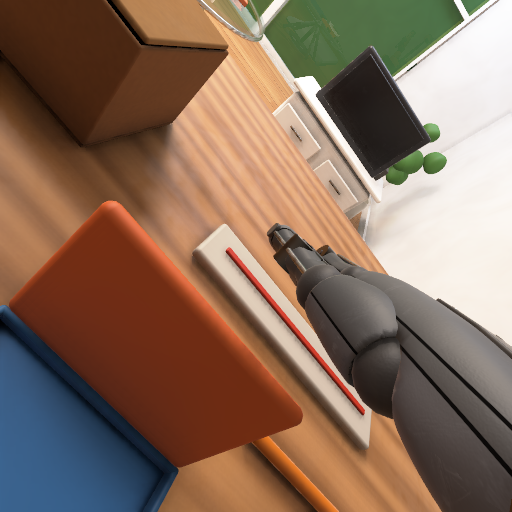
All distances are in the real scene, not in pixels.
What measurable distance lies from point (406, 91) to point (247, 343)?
367.5 cm

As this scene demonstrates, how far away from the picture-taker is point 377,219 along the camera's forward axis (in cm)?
299.1

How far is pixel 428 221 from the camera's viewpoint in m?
2.285

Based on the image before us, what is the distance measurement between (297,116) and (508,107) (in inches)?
91.64

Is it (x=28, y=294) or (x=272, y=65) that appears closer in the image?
(x=28, y=294)

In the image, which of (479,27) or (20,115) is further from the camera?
(479,27)

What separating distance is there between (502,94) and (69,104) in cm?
385.6

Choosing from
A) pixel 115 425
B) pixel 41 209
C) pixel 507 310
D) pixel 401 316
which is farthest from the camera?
pixel 507 310

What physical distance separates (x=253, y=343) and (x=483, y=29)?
376.1 centimetres

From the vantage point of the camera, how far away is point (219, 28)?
2703 mm

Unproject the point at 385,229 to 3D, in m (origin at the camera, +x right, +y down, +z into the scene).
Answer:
(1.096, -0.224, 2.677)

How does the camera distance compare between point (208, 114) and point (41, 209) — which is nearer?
point (41, 209)

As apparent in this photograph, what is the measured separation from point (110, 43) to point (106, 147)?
9.1 cm

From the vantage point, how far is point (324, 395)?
32.1 cm

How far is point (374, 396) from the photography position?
7.2 cm

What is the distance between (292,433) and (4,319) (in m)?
0.239

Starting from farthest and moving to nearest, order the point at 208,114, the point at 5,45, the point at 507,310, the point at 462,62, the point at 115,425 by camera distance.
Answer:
the point at 462,62, the point at 507,310, the point at 208,114, the point at 5,45, the point at 115,425

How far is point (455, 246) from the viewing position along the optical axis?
5.976 ft

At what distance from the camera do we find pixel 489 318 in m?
1.273

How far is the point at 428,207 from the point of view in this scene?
247.3 centimetres

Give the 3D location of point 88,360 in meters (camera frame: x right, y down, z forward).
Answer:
(-0.083, 0.052, 0.157)

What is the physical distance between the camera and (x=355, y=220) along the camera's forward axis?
121.04 inches

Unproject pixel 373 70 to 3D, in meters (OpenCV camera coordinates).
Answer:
(0.695, -1.096, 1.869)
